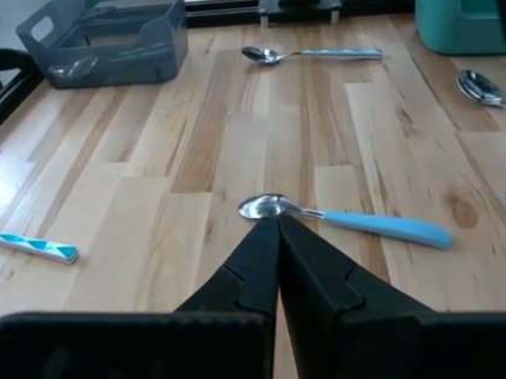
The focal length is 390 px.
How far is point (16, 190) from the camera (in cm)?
36.8
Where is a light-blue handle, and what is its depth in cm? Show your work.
Position in the image: (413, 230)
Edges: (328, 211), (451, 239)
Apparent size = √((451 - 328)² + (239 - 211)²) = 126 px
Real size ≈ 8.7 cm
Depth = focal length × real size / apparent size = 390 × 8.7 / 126 = 26.9 cm
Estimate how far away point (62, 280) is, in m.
0.283
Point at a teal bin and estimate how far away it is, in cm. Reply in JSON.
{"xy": [455, 4], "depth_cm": 42.3}
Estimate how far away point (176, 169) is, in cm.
36.7
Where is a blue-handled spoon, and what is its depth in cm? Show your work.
Position in the image: (267, 205)
Edges: (241, 202), (450, 235)
Apparent size = √((450 - 241)² + (235 - 202)²) = 212 px
Real size ≈ 15.7 cm
Depth = focal length × real size / apparent size = 390 × 15.7 / 212 = 28.9 cm
